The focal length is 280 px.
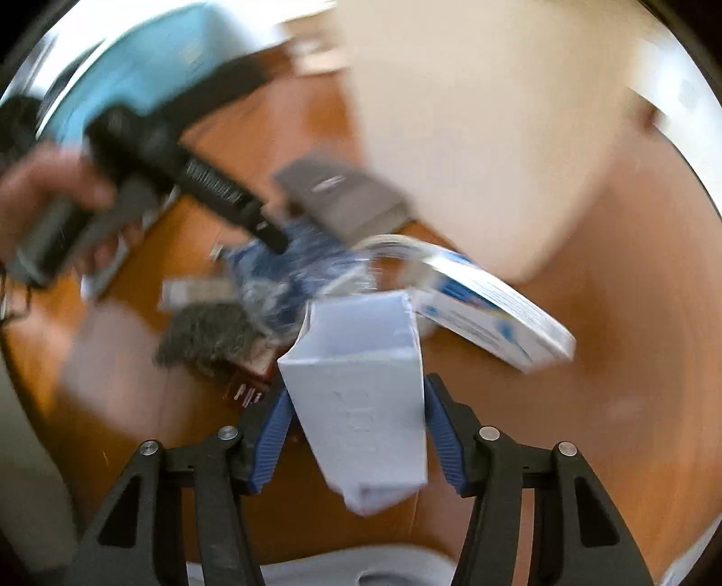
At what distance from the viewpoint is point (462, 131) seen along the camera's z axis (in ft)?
0.45

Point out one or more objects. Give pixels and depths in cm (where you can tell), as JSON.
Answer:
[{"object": "white-and-blue box", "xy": [488, 311]}, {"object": "blue wrapper", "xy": [280, 271], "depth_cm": 17.8}, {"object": "white open carton", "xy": [361, 406], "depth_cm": 10.4}]

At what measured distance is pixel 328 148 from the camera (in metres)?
0.31

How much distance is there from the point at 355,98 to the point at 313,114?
25.0cm

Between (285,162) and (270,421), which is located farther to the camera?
(285,162)

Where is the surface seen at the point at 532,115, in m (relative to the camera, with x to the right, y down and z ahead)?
(0.085, -0.095, 0.091)

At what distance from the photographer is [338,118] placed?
34.8 centimetres

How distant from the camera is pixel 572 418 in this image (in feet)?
0.53

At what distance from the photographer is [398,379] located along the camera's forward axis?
0.324 feet

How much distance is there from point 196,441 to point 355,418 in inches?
6.78

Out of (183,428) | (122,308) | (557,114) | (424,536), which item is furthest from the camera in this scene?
(122,308)

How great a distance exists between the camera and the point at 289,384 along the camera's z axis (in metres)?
0.10

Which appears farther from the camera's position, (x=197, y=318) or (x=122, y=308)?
(x=122, y=308)

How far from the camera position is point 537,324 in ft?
0.44

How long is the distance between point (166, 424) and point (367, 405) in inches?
8.41

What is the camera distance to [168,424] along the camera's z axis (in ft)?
0.63

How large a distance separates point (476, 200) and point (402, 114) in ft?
0.28

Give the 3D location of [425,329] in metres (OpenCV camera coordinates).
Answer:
(0.049, 0.015, 0.202)
